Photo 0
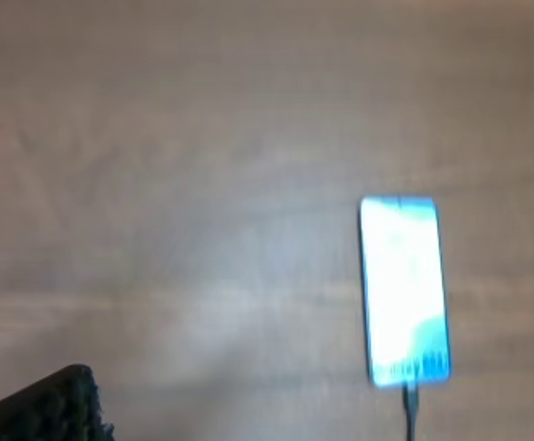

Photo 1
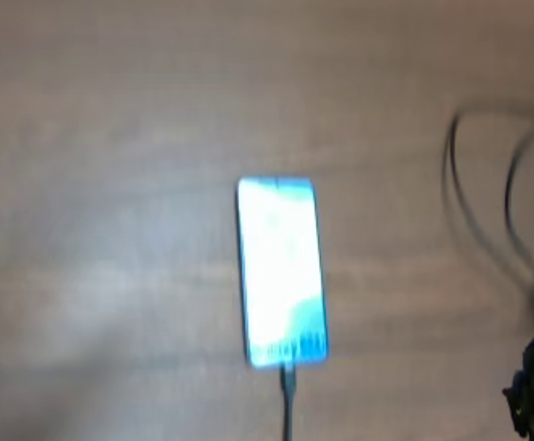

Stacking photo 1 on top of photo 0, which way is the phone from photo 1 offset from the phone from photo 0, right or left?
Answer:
left
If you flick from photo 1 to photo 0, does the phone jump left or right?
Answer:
right
